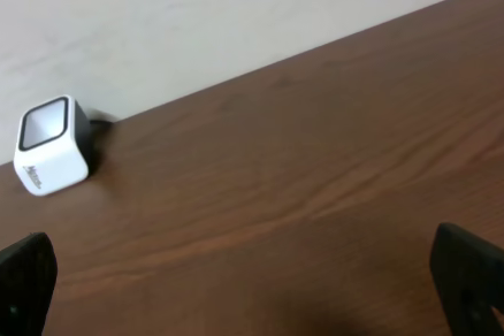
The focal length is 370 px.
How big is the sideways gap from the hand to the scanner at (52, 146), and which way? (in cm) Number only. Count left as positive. +23.5
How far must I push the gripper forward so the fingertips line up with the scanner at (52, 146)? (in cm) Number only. 34.7
